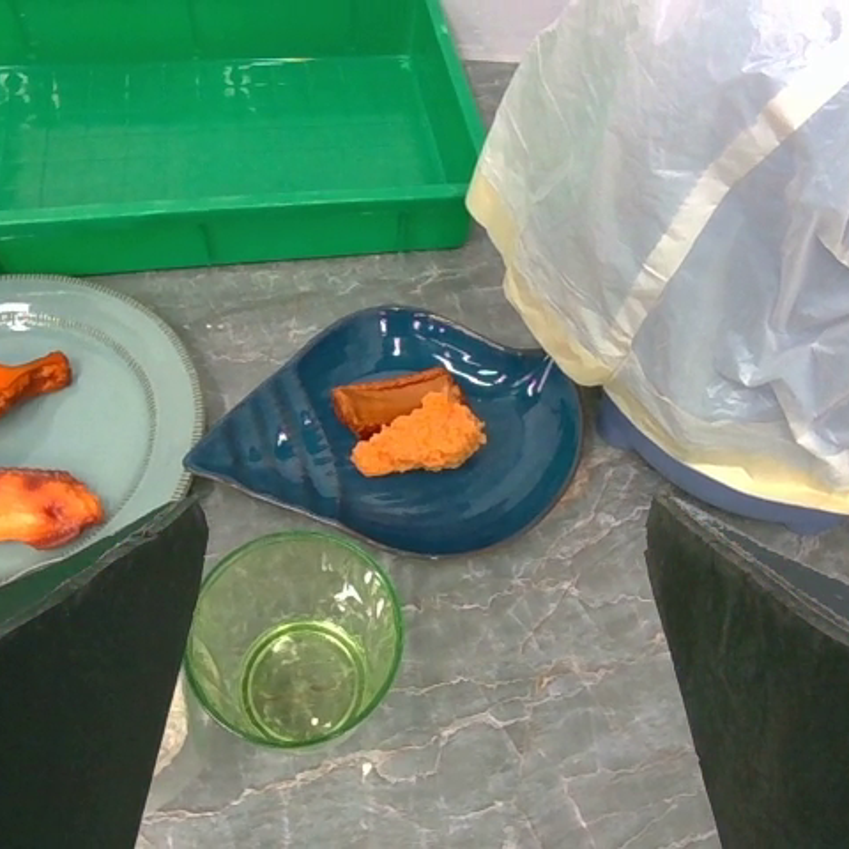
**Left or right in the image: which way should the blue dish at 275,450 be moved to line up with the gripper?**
right

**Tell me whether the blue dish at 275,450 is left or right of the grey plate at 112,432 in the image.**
right

